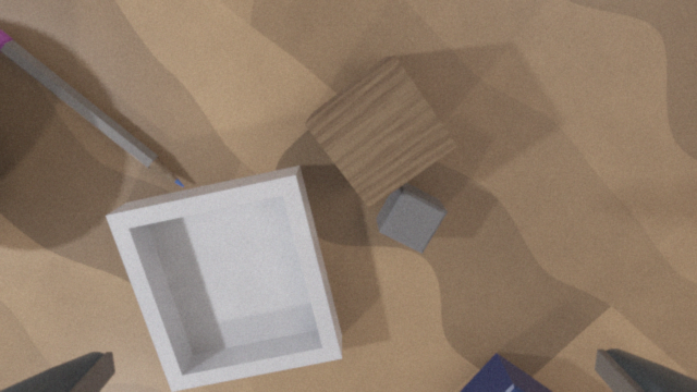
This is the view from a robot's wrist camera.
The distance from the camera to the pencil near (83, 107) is 20.1 cm.
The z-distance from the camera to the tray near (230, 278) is 22.8 cm.
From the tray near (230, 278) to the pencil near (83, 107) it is 10.0 cm.
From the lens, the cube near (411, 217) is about 20.1 cm away.
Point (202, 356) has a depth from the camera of 23.5 cm.
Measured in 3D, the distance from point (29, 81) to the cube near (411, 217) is 17.7 cm.
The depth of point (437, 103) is 21.0 cm.
